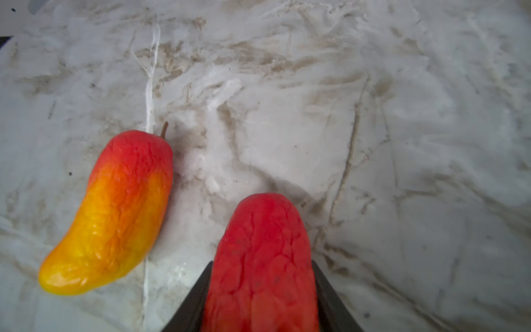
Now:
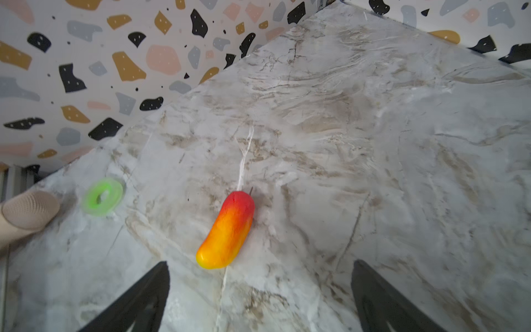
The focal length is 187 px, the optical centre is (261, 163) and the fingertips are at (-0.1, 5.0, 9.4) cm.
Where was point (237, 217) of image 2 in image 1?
[118, 180]
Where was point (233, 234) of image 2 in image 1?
[116, 214]
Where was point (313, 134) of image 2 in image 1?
[259, 7]
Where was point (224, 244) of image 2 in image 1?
[98, 240]
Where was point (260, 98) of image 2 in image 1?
out of view
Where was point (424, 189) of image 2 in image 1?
[465, 42]
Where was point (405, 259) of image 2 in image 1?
[447, 172]
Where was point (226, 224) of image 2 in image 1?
[97, 200]
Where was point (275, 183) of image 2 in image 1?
[207, 106]
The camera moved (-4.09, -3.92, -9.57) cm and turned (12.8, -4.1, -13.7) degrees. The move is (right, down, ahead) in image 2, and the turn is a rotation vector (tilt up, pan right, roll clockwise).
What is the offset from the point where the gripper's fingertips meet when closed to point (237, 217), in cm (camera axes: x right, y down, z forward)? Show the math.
Match in image 1: (118, 180)
Lens distortion: small
Without the rotation = (118, 180) rotated by (-12.8, 4.1, 13.7) degrees = (130, 189)
Shift in x = 130 − 237 = -107 px
Pixels from centre = 130 − 261 = -131 px
Depth = (focal length × move right − pixels from centre × move ahead) / shift = (187 × (-4.09) − (-131) × (-9.57)) / (-107) = (-764.83 − 1253.67) / (-107) = -2018.5 / (-107) = 18.9 cm
Right of the camera ≈ -2.5 cm
Down from the camera ≈ 5.1 cm
From the fingertips = (right, down, depth) − fingertips = (-2.5, 5.1, 18.9) − (-0.1, 5.0, 9.4) = (-2.4, 0.1, 9.5) cm
Would closing now pinch that exact spot? no
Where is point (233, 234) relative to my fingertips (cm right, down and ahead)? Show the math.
Match in image 1: (116, 214)
Lens distortion: small
Without the rotation = (116, 214) rotated by (-12.8, 4.1, 13.7) degrees = (115, 222)
Shift in x = 115 − 233 = -118 px
Pixels from centre = 115 − 261 = -146 px
Depth = (focal length × move right − pixels from centre × move ahead) / shift = (187 × (-4.09) − (-146) × (-9.57)) / (-118) = (-764.83 − 1397.22) / (-118) = -2162.05 / (-118) = 18.3 cm
Right of the camera ≈ -2.8 cm
Down from the camera ≈ 6.5 cm
From the fingertips = (right, down, depth) − fingertips = (-2.8, 6.5, 18.3) − (-0.1, 5.0, 9.4) = (-2.7, 1.5, 8.9) cm
Would closing now pinch that exact spot? no
